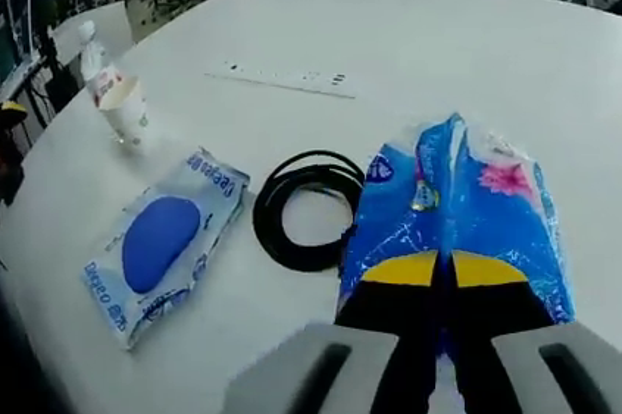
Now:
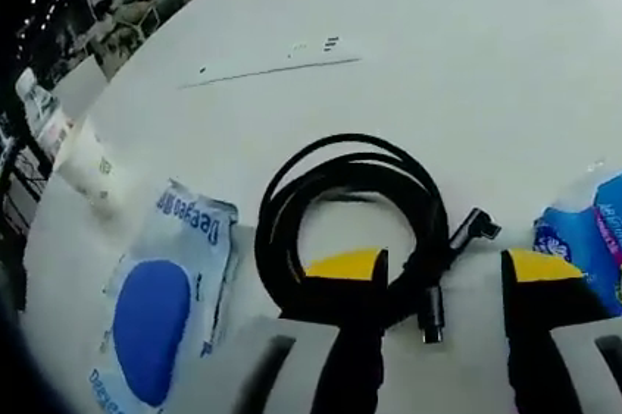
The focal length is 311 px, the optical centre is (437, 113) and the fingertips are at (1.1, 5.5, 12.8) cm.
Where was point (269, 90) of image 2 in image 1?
[284, 103]
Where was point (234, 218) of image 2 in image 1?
[246, 183]
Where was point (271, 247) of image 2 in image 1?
[265, 208]
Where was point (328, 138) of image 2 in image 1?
[320, 151]
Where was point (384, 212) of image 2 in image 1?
[341, 205]
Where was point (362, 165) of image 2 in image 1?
[337, 173]
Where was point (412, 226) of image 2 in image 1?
[352, 216]
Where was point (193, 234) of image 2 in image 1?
[213, 187]
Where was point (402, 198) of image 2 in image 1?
[352, 199]
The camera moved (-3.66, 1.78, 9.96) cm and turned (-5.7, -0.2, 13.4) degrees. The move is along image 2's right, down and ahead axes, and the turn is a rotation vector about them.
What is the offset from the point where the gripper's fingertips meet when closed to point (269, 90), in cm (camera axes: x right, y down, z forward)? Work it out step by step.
Same point in image 1: (284, 103)
Lens distortion: too large to triangulate
Depth ≈ 26.8 cm
Right of the camera ≈ -16.2 cm
Down from the camera ≈ -2.2 cm
From the fingertips = (right, down, depth) − fingertips = (-16.2, -2.2, 26.8) − (1.1, 5.5, 12.8) = (-17.3, -7.7, 14.0) cm
Between the fingers? no
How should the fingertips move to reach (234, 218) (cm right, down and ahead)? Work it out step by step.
Same point in image 1: (246, 183)
Lens distortion: large, but it has little effect on this depth
Without the rotation = (246, 183) rotated by (5.7, 0.2, -13.4) degrees = (269, 192)
Shift in x = 269 − 234 = 35 px
Pixels from centre = 269 − 437 = -168 px
Depth = (focal length × move right − pixels from centre × move ahead) / shift = (311 × (-3.66) − (-168) × 9.96) / 35 = (-1138.26 − (-1673.28)) / 35 = 535.02 / 35 = 15.3 cm
Right of the camera ≈ -12.5 cm
Down from the camera ≈ 6.5 cm
From the fingertips = (right, down, depth) − fingertips = (-12.5, 6.5, 15.3) − (1.1, 5.5, 12.8) = (-13.6, 1.0, 2.5) cm
Between the fingers? no
